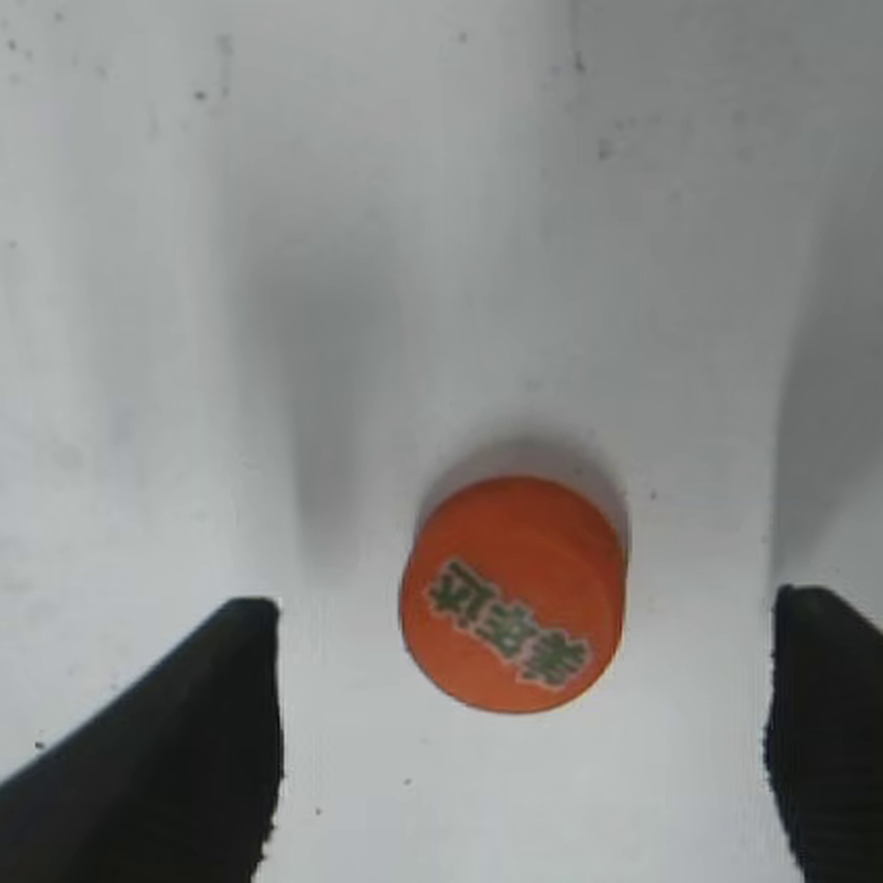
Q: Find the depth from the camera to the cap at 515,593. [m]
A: 0.124 m.
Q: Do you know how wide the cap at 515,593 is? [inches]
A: 1.1 in.
